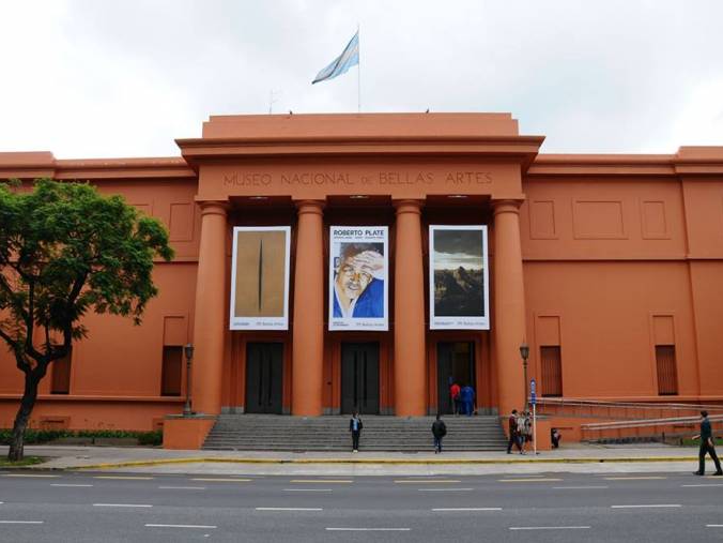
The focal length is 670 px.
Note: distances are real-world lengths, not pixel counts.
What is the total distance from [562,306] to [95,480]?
21.1 m

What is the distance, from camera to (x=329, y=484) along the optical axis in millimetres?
17090

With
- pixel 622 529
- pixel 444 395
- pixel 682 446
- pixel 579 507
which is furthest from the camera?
pixel 444 395

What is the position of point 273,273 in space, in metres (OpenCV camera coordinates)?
(-3.76, 0.09, 28.35)

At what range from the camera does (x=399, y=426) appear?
1035 inches

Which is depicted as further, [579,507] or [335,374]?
[335,374]

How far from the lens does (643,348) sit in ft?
98.6

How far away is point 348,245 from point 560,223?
10253mm

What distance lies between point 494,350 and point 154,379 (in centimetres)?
1525

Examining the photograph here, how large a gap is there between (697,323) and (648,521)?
2150cm

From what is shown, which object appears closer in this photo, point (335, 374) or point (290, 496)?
point (290, 496)

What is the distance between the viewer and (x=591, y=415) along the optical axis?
28.9 metres

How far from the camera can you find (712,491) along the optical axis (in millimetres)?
14684

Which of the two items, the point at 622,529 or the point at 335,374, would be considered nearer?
the point at 622,529

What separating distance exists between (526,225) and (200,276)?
49.0 ft

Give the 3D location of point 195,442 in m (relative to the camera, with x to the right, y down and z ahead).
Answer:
(-6.28, 6.46, 25.15)

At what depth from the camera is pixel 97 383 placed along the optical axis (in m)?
30.0

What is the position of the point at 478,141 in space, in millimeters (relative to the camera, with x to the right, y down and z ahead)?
(4961, -5484, 28278)

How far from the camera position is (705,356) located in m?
29.8

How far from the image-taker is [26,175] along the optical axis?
3076 cm

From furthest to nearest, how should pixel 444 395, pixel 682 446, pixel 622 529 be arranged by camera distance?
1. pixel 444 395
2. pixel 682 446
3. pixel 622 529

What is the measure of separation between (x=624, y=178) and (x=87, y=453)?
2572cm

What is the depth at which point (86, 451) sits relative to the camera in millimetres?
24600
